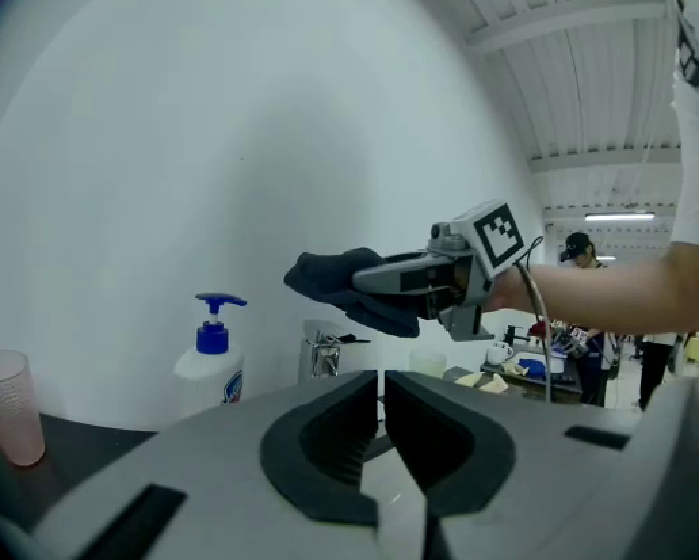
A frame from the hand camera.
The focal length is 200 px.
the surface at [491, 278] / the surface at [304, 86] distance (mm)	431
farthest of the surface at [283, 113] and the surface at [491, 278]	surface at [283, 113]
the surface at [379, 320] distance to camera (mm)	204
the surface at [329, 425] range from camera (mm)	67
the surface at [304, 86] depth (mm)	282
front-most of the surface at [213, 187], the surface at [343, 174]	surface at [213, 187]
